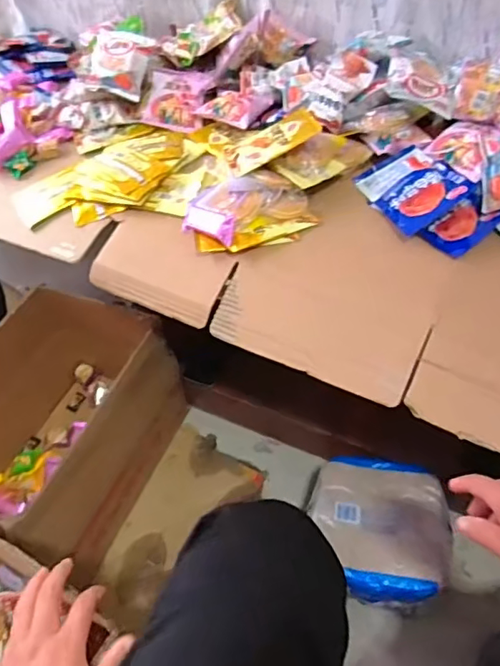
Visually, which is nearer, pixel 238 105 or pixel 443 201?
pixel 443 201

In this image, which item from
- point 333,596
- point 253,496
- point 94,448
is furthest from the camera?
point 253,496

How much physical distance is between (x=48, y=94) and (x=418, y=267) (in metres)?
0.853

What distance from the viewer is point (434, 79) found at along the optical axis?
812mm

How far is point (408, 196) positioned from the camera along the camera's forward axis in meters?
0.774

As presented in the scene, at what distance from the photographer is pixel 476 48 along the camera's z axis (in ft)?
2.863

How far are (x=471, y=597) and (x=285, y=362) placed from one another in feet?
1.739

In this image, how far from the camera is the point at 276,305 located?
0.744 meters

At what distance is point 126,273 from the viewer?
31.82 inches

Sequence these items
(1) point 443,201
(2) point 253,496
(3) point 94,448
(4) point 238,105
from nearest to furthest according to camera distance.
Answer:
(1) point 443,201
(3) point 94,448
(4) point 238,105
(2) point 253,496

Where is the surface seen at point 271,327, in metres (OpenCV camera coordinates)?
(0.030, -0.010, 0.735)

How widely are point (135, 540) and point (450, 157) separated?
88.7 centimetres

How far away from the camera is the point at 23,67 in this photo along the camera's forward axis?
116.5 cm

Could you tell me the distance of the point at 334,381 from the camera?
686mm

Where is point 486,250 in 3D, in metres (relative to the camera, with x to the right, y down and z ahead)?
(0.337, -0.119, 0.748)

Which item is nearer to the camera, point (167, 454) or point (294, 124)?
point (294, 124)

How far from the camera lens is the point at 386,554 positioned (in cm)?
82.6

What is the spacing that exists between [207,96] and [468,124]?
19.84 inches

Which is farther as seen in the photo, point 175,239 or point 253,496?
point 253,496

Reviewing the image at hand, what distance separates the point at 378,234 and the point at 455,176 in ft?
0.471

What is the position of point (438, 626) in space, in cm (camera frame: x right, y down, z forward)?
(29.9, 46.2, 89.5)

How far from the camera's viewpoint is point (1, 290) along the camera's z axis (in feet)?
3.377

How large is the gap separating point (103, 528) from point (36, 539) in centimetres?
16.7
